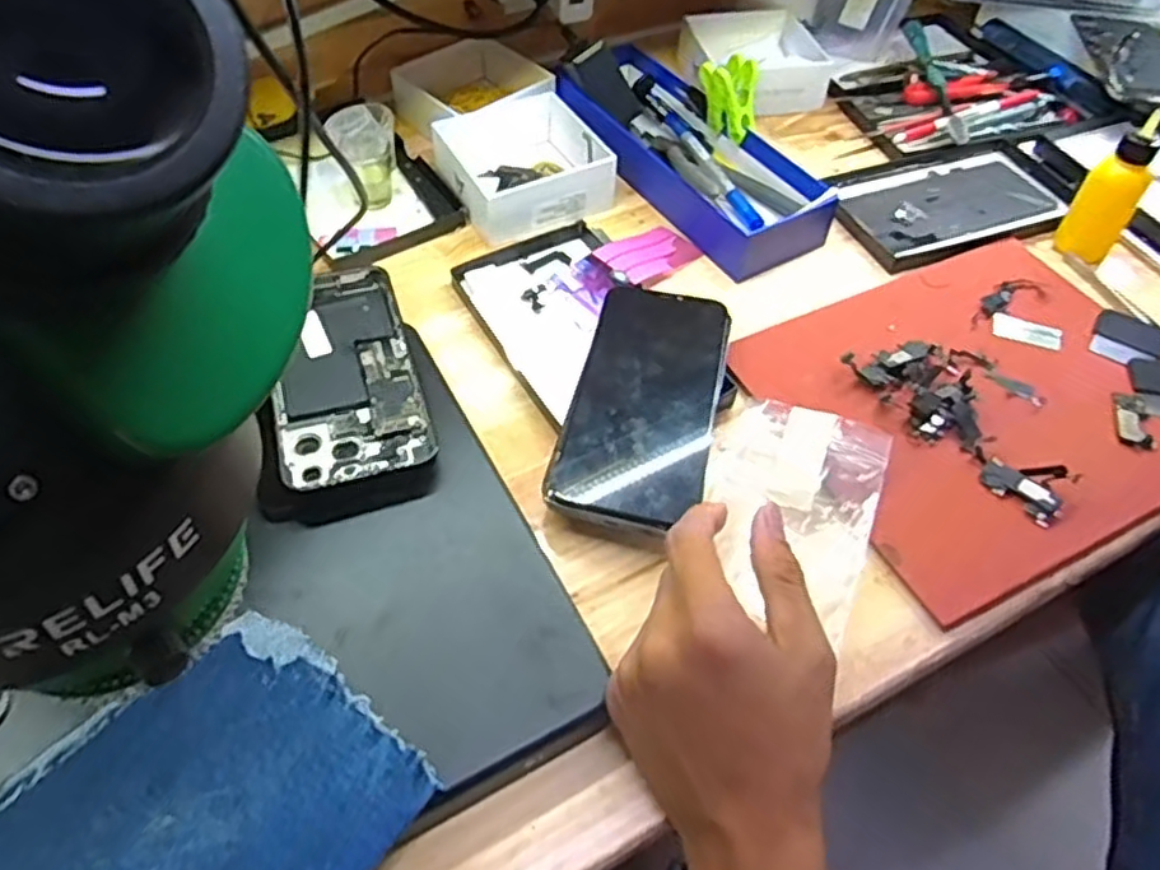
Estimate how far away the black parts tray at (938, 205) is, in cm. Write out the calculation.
Edge pixels: (850, 234), (1041, 182)
Physical span parallel to the image plane ≈ 14.7 cm
Span in pixels = √((1041 - 850)² + (234 - 182)²) = 198 px
Focal length ≈ 820 px
Depth = focal length · physical span / span in pixels = 820 · 14.7 / 198 = 60.9 cm
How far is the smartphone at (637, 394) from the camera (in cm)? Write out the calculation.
Edge pixels: (665, 292), (618, 528)
Physical span parallel to the image plane ≈ 13.4 cm
Span in pixels = √((665 - 618)² + (528 - 292)²) = 241 px
Depth = focal length · physical span / span in pixels = 820 · 13.4 / 241 = 45.6 cm
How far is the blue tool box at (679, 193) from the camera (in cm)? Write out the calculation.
Edge pixels: (562, 69), (812, 251)
Physical span parallel to the image plane ≈ 23.4 cm
Span in pixels = √((812 - 562)² + (251 - 69)²) = 309 px
Depth = focal length · physical span / span in pixels = 820 · 23.4 / 309 = 62.1 cm
